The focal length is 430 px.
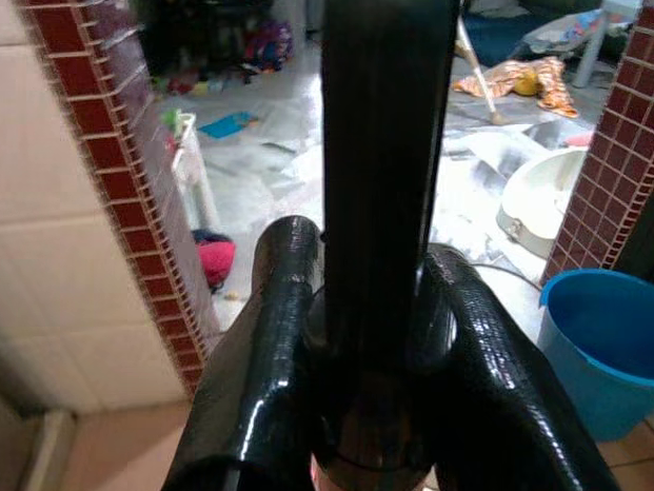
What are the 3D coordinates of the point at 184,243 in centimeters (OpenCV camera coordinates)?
(-26.3, -0.3, 79.4)

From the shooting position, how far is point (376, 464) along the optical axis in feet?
0.230

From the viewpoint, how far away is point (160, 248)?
0.678 meters

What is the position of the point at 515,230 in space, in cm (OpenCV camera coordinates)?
(56.9, -4.6, 128.4)

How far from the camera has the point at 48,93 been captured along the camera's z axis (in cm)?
52.1

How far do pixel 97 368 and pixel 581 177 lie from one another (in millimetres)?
1098

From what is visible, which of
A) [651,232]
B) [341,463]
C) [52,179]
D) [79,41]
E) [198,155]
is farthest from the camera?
[198,155]

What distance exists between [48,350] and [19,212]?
0.311 meters

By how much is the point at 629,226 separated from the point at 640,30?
364 mm

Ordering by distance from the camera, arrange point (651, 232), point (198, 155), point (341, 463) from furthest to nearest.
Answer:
point (198, 155)
point (651, 232)
point (341, 463)

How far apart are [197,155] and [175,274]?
0.592 metres

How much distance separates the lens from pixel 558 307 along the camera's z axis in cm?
86.1

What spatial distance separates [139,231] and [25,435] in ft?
1.582

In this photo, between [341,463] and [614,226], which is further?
[614,226]

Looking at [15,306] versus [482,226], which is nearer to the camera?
[15,306]

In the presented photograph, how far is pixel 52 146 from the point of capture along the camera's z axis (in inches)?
22.18

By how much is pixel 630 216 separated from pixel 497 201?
62.7 cm

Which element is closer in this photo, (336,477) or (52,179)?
(336,477)

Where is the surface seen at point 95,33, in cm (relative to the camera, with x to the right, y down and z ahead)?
(-27.3, -25.0, 50.1)

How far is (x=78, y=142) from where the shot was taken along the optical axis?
1.840ft

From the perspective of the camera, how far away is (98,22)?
51.4 centimetres

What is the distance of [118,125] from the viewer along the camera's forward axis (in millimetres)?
557

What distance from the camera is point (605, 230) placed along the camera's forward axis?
90.0 centimetres
